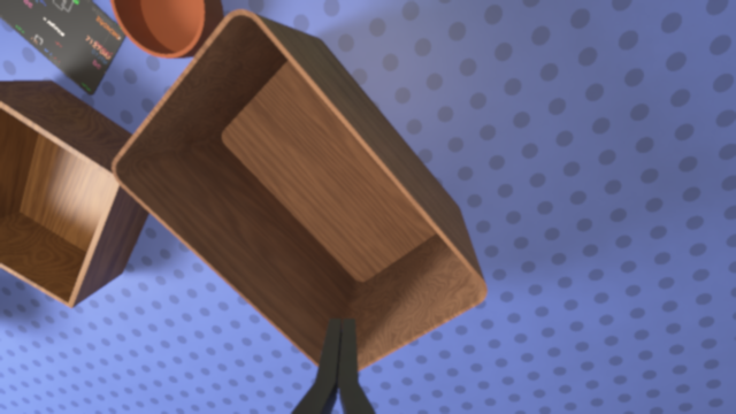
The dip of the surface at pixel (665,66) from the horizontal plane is 0°.
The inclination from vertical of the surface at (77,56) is 90°.
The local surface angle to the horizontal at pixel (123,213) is 90°.
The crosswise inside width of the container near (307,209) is 9.3 centimetres.
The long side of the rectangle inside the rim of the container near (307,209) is 14.6 centimetres.
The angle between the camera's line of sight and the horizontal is 67°.
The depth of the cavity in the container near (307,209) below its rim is 8.6 centimetres.
